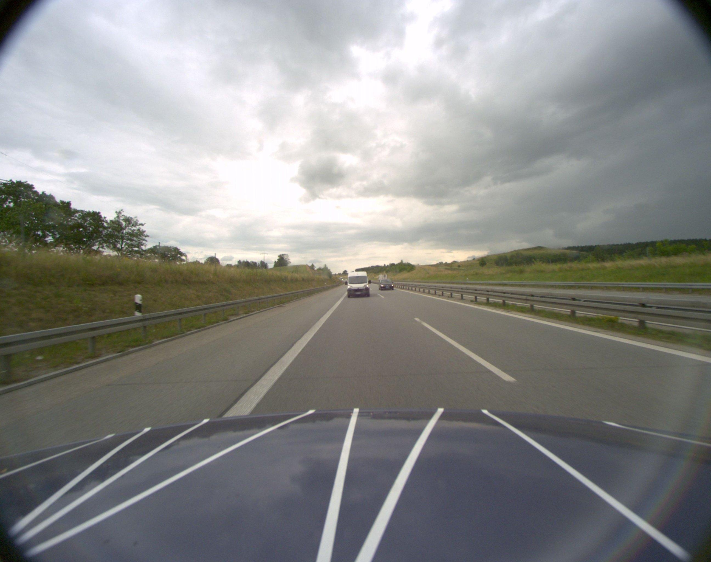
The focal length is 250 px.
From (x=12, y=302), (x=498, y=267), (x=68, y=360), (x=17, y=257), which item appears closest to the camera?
(x=68, y=360)

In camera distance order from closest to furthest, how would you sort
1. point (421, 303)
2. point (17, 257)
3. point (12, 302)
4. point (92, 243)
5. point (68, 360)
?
point (68, 360), point (12, 302), point (17, 257), point (421, 303), point (92, 243)

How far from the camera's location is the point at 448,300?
16.9 m

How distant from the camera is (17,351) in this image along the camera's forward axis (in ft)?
14.0

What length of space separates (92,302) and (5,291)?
167 centimetres

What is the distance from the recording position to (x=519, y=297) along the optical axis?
460 inches

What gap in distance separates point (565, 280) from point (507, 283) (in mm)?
8657

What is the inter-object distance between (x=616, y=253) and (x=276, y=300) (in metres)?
41.0

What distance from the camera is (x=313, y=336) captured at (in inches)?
304

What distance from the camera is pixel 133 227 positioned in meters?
37.1

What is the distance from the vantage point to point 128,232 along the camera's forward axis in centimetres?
3675

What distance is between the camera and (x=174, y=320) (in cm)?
791

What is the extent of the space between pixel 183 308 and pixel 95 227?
35673 mm

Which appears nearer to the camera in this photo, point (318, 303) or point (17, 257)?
point (17, 257)

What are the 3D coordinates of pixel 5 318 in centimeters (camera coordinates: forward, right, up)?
(573, -806, -80)

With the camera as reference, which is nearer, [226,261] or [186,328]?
[186,328]

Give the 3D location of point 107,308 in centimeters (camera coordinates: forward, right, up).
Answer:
(808, -808, -78)

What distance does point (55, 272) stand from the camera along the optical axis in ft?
26.2

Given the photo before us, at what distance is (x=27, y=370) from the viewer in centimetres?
479

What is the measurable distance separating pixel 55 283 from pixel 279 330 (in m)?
6.81

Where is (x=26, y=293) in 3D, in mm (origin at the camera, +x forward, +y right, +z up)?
(6717, -8896, -255)

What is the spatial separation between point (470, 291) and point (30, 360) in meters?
17.0
